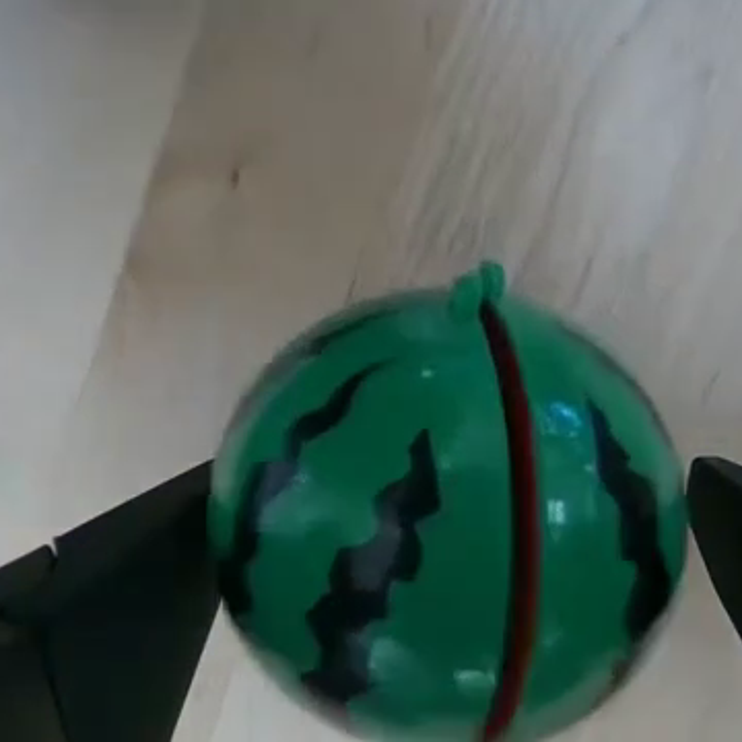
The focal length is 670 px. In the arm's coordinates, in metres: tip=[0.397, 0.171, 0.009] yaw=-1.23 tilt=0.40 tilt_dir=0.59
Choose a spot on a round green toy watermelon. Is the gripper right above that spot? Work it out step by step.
Round green toy watermelon: pixel (448, 516)
Going straight down, the gripper lands at: (471, 493)
Error right in the picture ~ -0.001 m
Error up in the picture ~ 0.003 m
Picture right, in the arm's axes = (cos(yaw), sin(yaw)) = (cos(-1.23), sin(-1.23)) = (0.334, -0.942)
Picture up, in the arm's axes = (-sin(yaw), cos(yaw)) = (0.942, 0.334)
Move = error right * picture right + error up * picture up = -0.001 * (0.334, -0.942) + 0.003 * (0.942, 0.334) = (0.002, 0.002) m
Target = tip + move = (0.397, 0.171) + (0.002, 0.002) = (0.399, 0.173) m
Distance to move = sqrt(0.002**2 + 0.002**2) = 0.003 m
Lined up (within 0.02 m)? 0.003 < 0.02, so yes
